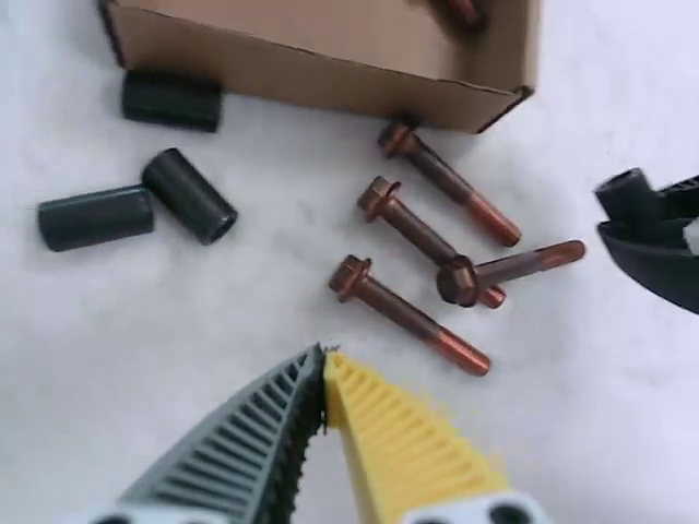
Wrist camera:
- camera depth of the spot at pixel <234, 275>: 191 mm
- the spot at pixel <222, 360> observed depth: 185 mm
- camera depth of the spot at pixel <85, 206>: 171 mm
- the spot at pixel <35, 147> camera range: 185 mm
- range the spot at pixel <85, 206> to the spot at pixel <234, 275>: 56 mm
